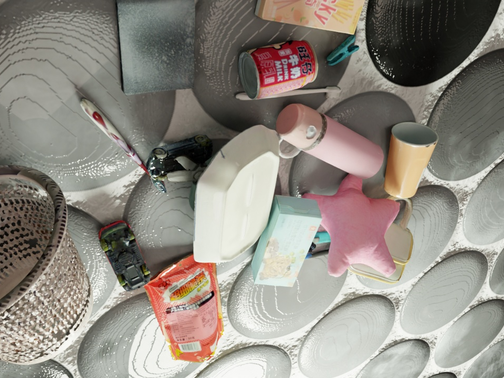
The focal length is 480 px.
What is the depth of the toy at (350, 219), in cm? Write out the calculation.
Edge pixels: (346, 176), (345, 271)
Physical size across the line of sight: about 16.8 cm
Apparent size = sqrt((346 - 345)^2 + (271 - 176)^2) = 95 px
Depth = focal length * physical size / apparent size = 480 * 16.8 / 95 = 84.9 cm
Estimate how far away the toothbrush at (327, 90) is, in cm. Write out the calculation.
Edge pixels: (236, 94), (340, 92)
Physical size across the line of sight: about 15.8 cm
Apparent size = sqrt((340 - 236)^2 + (94 - 92)^2) = 104 px
Depth = focal length * physical size / apparent size = 480 * 15.8 / 104 = 72.9 cm
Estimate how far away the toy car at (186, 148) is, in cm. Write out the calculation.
Edge pixels: (146, 165), (212, 145)
Physical size across the line of sight: about 10.0 cm
Apparent size = sqrt((212 - 146)^2 + (165 - 145)^2) = 69 px
Depth = focal length * physical size / apparent size = 480 * 10.0 / 69 = 69.6 cm
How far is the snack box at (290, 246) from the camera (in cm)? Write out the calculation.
Edge pixels: (301, 197), (270, 285)
Physical size across the line of sight: about 16.1 cm
Apparent size = sqrt((301 - 270)^2 + (285 - 197)^2) = 93 px
Depth = focal length * physical size / apparent size = 480 * 16.1 / 93 = 83.1 cm
